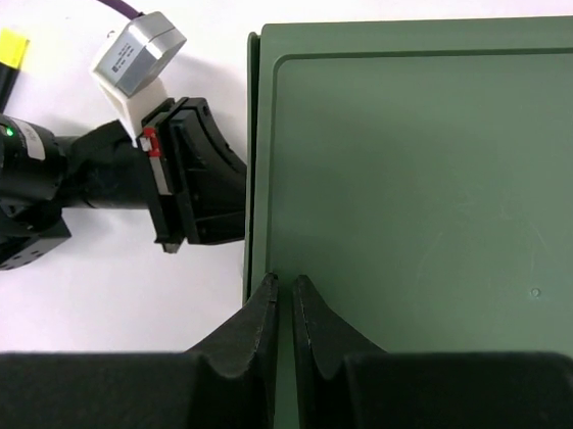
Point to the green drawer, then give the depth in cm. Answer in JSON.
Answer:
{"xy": [428, 179], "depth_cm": 14.0}

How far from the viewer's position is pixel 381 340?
0.141 meters

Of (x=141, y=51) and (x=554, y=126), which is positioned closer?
(x=554, y=126)

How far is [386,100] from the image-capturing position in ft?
0.455

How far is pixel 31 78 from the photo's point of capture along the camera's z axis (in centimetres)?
41.5

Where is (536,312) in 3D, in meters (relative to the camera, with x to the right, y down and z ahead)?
(0.087, 0.034, 0.137)

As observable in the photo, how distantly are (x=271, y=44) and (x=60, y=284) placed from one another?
37.7cm

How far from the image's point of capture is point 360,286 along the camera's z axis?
142 mm

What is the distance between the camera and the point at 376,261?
142mm

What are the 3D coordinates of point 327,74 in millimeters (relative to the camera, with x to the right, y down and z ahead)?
(14, -49, 141)

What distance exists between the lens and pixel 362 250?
142 millimetres

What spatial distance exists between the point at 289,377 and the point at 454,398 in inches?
4.68

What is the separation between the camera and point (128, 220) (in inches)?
15.62

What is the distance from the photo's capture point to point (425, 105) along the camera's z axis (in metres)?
0.138

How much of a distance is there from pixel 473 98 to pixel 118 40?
190 mm

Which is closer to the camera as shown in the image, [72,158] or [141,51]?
[141,51]

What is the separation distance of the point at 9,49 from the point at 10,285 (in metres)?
0.241

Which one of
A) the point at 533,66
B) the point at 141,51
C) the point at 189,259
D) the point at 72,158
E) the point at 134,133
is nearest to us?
the point at 533,66
